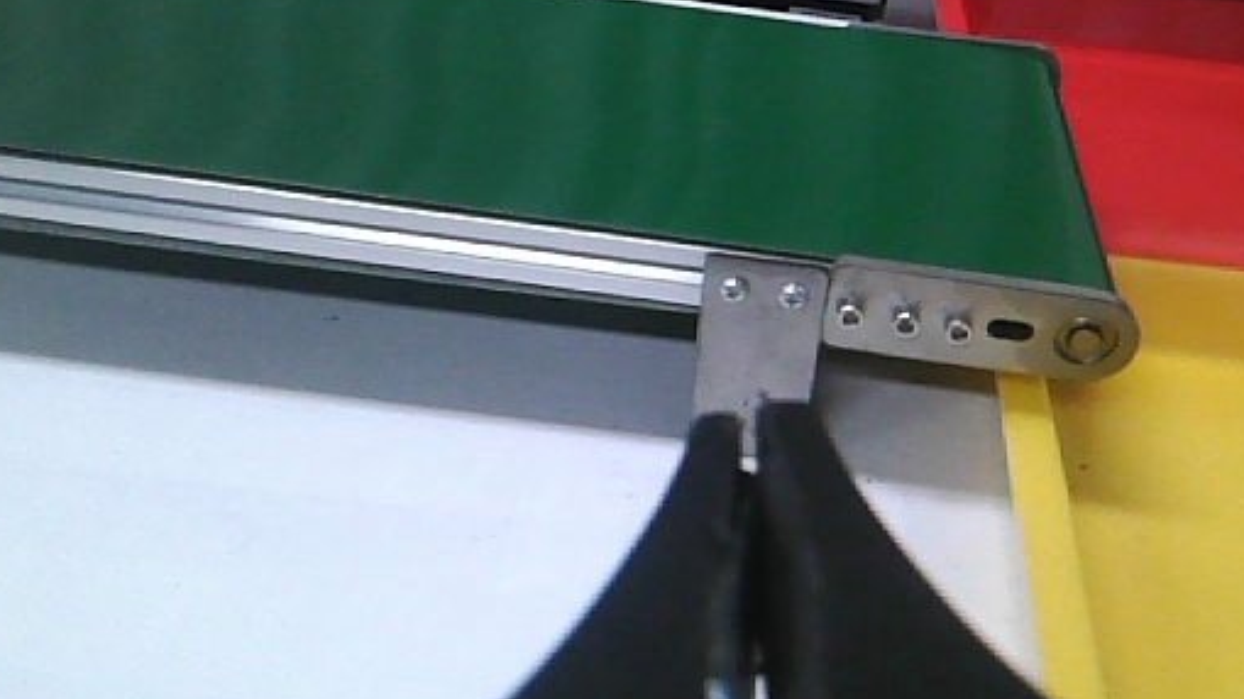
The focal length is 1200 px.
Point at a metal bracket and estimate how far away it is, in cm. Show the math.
Location: (758, 331)
Endpoints: (700, 351), (814, 363)
Size in the image = sqrt((814 - 700)**2 + (363 - 351)**2) = 115 px
Physical size ~ 3.2 cm
Depth = focal length * physical size / size in the image = 1200 * 3.2 / 115 = 33.4 cm
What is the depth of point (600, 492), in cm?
33.3
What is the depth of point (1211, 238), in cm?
40.7
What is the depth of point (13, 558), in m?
0.298
